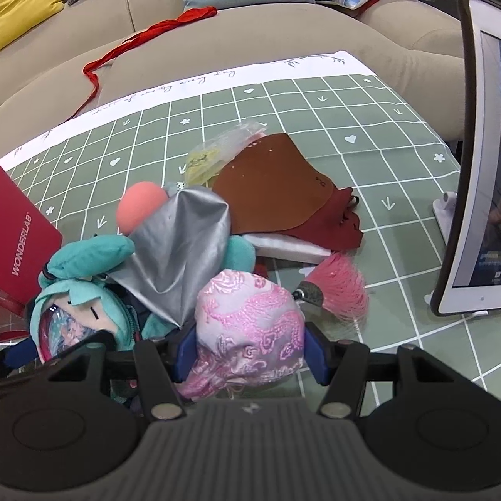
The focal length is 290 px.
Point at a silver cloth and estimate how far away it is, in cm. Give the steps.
Pixel: (180, 244)
Opposite edges: (143, 303), (212, 192)
Size in pixels = √((212 - 143)² + (303 - 192)²) = 131 px
Real size ≈ 8.4 cm
Depth = focal length · real size / size in pixels = 290 · 8.4 / 131 = 18.6 cm
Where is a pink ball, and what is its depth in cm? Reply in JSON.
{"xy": [144, 197], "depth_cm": 21.5}
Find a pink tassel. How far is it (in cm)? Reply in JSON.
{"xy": [338, 282], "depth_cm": 17.9}
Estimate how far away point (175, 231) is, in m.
0.189
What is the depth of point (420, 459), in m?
0.039
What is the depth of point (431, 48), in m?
0.458
